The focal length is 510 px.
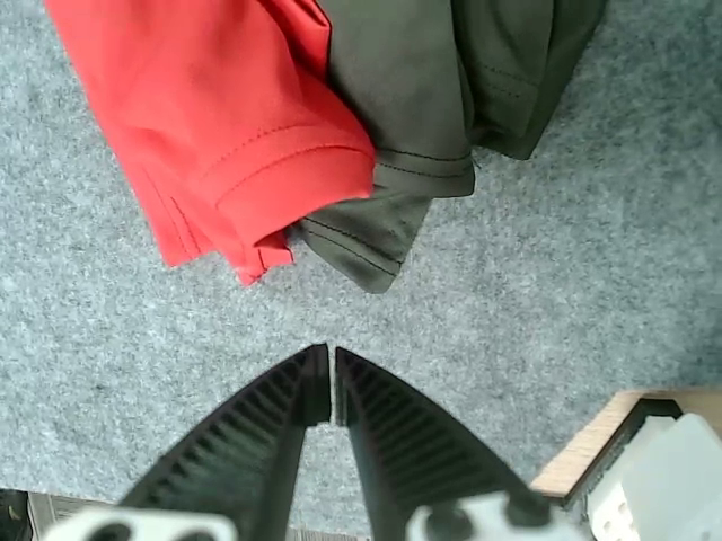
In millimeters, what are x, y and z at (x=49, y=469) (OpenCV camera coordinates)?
(-190, 121, 313)

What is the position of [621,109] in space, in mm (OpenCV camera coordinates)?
(98, -61, 191)

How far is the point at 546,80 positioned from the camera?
18.1 centimetres

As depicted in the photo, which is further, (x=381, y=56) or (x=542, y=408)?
(x=542, y=408)

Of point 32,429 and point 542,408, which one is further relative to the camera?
point 32,429

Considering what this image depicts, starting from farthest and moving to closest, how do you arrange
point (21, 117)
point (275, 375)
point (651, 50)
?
point (21, 117)
point (651, 50)
point (275, 375)

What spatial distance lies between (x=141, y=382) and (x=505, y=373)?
0.19m

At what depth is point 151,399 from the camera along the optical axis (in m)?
0.28

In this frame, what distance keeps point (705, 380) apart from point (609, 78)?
0.12m

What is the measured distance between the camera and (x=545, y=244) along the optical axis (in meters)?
0.21

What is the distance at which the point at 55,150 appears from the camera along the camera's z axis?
0.857ft

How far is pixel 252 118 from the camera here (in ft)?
0.49

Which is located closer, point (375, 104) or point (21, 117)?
point (375, 104)

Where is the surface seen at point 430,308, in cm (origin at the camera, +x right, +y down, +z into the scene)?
(3.2, 1.6, 22.9)

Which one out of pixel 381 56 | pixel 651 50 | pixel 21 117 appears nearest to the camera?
pixel 381 56

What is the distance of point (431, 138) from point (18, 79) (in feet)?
0.73

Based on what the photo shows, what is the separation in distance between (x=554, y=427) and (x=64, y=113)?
27.7 cm

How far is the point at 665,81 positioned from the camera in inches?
7.31

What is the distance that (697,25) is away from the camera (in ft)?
0.59

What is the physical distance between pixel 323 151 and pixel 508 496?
0.361ft

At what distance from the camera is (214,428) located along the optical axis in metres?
0.10

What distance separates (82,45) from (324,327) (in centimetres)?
15.3

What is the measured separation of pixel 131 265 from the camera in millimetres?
266
